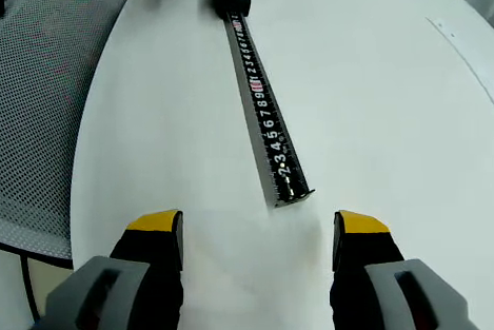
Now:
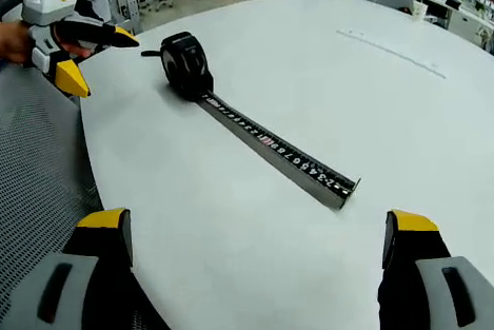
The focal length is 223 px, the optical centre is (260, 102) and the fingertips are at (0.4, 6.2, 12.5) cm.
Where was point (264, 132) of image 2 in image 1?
[262, 76]
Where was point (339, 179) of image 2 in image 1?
[296, 174]
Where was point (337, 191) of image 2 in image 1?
[282, 186]
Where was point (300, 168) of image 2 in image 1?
[265, 134]
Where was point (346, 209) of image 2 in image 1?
[280, 211]
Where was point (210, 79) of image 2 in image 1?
[246, 2]
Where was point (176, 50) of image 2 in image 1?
out of view
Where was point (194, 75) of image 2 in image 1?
out of view
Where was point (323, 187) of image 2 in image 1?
[271, 172]
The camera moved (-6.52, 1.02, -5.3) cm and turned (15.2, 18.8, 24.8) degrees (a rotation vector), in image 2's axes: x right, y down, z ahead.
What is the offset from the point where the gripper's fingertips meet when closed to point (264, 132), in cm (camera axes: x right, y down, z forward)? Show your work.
Same point in image 1: (262, 76)
Lens distortion: small
Without the rotation = (262, 76) rotated by (-15.2, -18.8, -24.8) degrees = (189, 153)
Shift in x = 189 - 264 = -75 px
Pixels from centre = 189 - 260 = -71 px
Depth = (focal length * move right - pixels from centre * move ahead) / shift = (223 * (-6.52) - (-71) * (-5.3)) / (-75) = (-1453.96 - 376.3) / (-75) = -1830.26 / (-75) = 24.4 cm
Right of the camera = (x - centre x) * depth / focal length = (264 - 260) * 24.4 / 223 = 0.4 cm
Down from the camera = (y - centre y) * depth / focal length = (132 - 102) * 24.4 / 223 = 3.3 cm
From the fingertips = (right, down, depth) - fingertips = (0.4, 3.3, 24.4) - (0.4, 6.2, 12.5) = (0.0, -2.9, 11.9) cm
Would the fingertips close on that exact spot? no
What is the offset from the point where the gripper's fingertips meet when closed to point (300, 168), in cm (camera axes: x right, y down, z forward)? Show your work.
Same point in image 1: (265, 134)
Lens distortion: small
Without the rotation = (265, 134) rotated by (-15.2, -18.8, -24.8) degrees = (218, 210)
Shift in x = 218 - 300 = -82 px
Pixels from centre = 218 - 260 = -42 px
Depth = (focal length * move right - pixels from centre * move ahead) / shift = (223 * (-6.52) - (-42) * (-5.3)) / (-82) = (-1453.96 - 222.6) / (-82) = -1676.56 / (-82) = 20.4 cm
Right of the camera ~ 3.9 cm
Down from the camera ~ 6.3 cm
From the fingertips = (right, down, depth) - fingertips = (3.9, 6.3, 20.4) - (0.4, 6.2, 12.5) = (3.5, 0.1, 7.9) cm
Would the fingertips close on that exact spot? no
